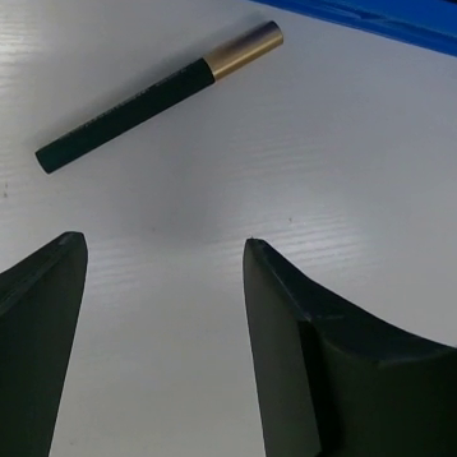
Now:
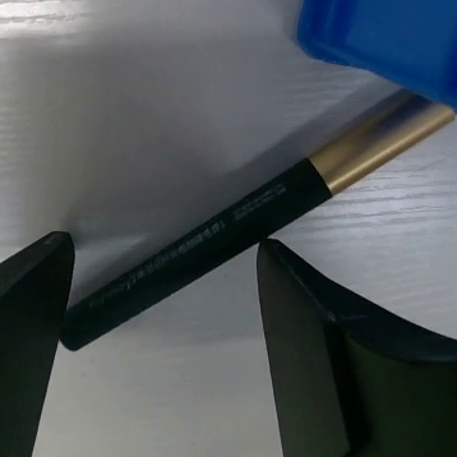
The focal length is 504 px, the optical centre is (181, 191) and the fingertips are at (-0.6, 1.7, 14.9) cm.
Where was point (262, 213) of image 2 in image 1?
[173, 84]
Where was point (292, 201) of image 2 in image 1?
[192, 81]
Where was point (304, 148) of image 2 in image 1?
[200, 51]
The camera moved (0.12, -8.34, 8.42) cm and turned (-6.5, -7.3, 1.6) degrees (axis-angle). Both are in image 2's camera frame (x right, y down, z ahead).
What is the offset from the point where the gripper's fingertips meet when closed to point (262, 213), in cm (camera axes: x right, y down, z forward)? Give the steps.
In image 1: (173, 84)
Lens distortion: small
Without the rotation = (173, 84) rotated by (6.5, 7.3, -1.6) degrees = (234, 21)
Shift in y = 21 - 213 = -192 px
Pixels from centre = 21 - 191 = -170 px
Depth = (focal length * move down - pixels from centre * move ahead) / shift = (504 * (-8.34) - (-170) * 8.42) / (-192) = (-4203.36 - (-1431.4)) / (-192) = -2771.96 / (-192) = 14.4 cm
Right of the camera = (x - centre x) * depth / focal length = (262 - 181) * 14.4 / 504 = 2.3 cm
Down from the camera = (y - centre y) * depth / focal length = (213 - 191) * 14.4 / 504 = 0.6 cm
Offset = (right, down, depth) - fingertips = (2.3, 0.6, 14.4) - (-0.6, 1.7, 14.9) = (2.9, -1.1, -0.5) cm
Between the fingers? maybe
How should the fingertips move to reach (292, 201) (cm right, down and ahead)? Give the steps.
In image 1: (192, 81)
Lens distortion: small
Without the rotation = (192, 81) rotated by (6.5, 7.3, -1.6) degrees = (254, 16)
Shift in y = 16 - 201 = -185 px
Pixels from centre = 16 - 191 = -175 px
Depth = (focal length * move down - pixels from centre * move ahead) / shift = (504 * (-8.34) - (-175) * 8.42) / (-185) = (-4203.36 - (-1473.5)) / (-185) = -2729.86 / (-185) = 14.8 cm
Right of the camera = (x - centre x) * depth / focal length = (292 - 181) * 14.8 / 504 = 3.3 cm
Down from the camera = (y - centre y) * depth / focal length = (201 - 191) * 14.8 / 504 = 0.3 cm
Offset = (right, down, depth) - fingertips = (3.3, 0.3, 14.8) - (-0.6, 1.7, 14.9) = (3.9, -1.4, -0.1) cm
Between the fingers? maybe
